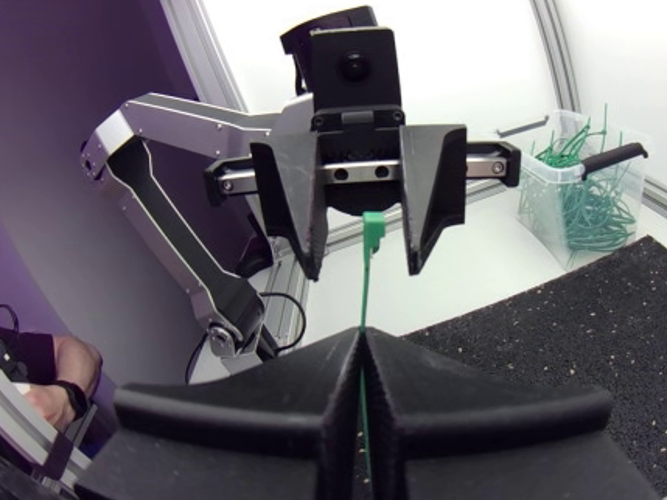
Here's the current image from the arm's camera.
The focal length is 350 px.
Operator: The point at (184, 184) and the point at (523, 458): which one is nearer to the camera?
Robot: The point at (523, 458)
Operator: The point at (656, 314) and the point at (164, 48): which one is nearer to the camera?
Robot: The point at (656, 314)
Operator: The point at (342, 25) and the point at (635, 322): which one is nearer to the camera?
Robot: The point at (342, 25)
Operator: Can you estimate how far the point at (342, 25) is from the point at (523, 458), in cm?
Robot: About 23.8 centimeters
Operator: Please report the distance between the lens and the point at (495, 340). [cm]
Robot: About 39.1 centimeters
Operator: The point at (656, 314) from the point at (635, 322), distance, in cm?
Robot: About 3.4 centimeters
